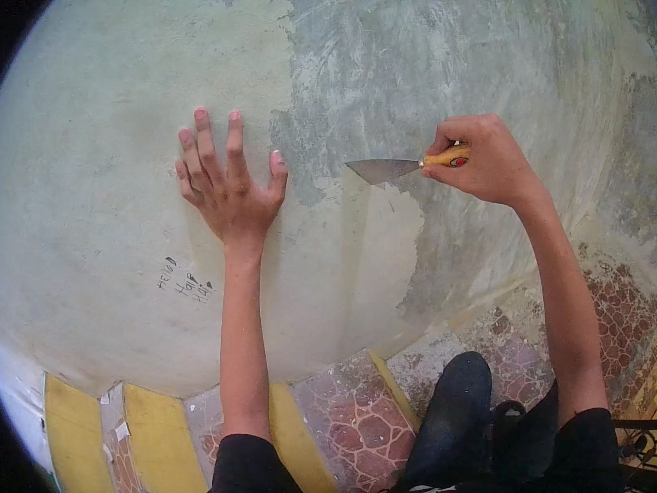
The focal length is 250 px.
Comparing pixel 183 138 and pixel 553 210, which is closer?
pixel 553 210

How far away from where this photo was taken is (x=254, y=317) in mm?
304

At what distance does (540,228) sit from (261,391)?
38.6 centimetres

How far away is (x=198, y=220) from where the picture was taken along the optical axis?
0.960 ft

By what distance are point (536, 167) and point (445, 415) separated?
26.55 inches

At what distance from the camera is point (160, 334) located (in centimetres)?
39.5

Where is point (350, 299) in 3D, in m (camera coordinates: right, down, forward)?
(0.046, 0.114, 0.536)

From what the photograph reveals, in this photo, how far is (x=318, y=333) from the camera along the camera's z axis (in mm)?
584

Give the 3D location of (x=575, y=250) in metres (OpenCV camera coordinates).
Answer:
(1.631, 0.037, 1.066)

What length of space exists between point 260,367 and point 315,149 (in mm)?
291

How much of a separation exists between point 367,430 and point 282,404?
10.57 inches

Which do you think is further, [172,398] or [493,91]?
[172,398]

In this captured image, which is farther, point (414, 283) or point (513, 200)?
point (414, 283)

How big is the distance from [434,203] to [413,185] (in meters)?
0.075

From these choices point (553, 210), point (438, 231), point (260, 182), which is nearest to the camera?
point (553, 210)

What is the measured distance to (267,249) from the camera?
36.5 cm

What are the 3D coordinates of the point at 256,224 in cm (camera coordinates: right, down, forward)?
(-8.6, -2.6, 29.0)

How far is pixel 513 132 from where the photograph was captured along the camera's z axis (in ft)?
1.235

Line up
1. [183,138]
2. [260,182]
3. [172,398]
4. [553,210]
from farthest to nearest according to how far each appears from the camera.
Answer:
[172,398] > [260,182] > [183,138] > [553,210]

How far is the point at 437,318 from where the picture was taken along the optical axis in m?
0.848

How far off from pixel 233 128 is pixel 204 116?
0.118ft

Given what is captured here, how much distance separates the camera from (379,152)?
1.071ft

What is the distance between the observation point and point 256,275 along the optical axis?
30.5 cm
